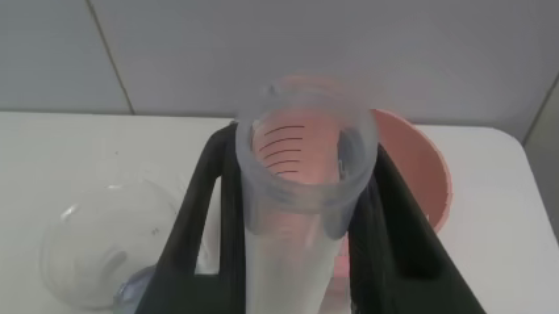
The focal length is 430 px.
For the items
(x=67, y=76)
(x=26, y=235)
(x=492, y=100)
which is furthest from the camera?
(x=67, y=76)

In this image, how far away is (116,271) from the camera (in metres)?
0.326

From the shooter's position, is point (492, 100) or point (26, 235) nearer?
point (26, 235)

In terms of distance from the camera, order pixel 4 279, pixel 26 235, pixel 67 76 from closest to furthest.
pixel 4 279 → pixel 26 235 → pixel 67 76

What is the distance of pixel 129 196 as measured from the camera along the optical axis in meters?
0.375

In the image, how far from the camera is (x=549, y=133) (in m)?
0.412

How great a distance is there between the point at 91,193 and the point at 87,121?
0.106m

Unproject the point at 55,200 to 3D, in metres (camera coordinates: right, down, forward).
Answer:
(-0.206, 0.040, 0.381)

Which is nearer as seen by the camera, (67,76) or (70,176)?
(70,176)

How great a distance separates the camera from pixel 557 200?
0.464 meters

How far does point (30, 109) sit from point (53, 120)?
0.038 metres

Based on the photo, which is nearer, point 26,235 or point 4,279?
point 4,279

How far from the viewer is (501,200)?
0.362 m

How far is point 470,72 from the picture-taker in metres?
0.378

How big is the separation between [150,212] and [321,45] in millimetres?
206

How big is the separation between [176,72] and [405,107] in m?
0.222

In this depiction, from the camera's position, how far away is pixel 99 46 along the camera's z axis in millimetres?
395

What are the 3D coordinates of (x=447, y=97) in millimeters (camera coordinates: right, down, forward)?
(154, -54, 400)

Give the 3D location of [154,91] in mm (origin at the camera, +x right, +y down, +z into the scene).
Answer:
(-128, -67, 431)

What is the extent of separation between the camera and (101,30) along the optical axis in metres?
0.383

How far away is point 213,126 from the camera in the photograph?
0.436 metres

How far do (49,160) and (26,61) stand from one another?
0.341ft

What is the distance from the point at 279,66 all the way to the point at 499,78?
0.191 m
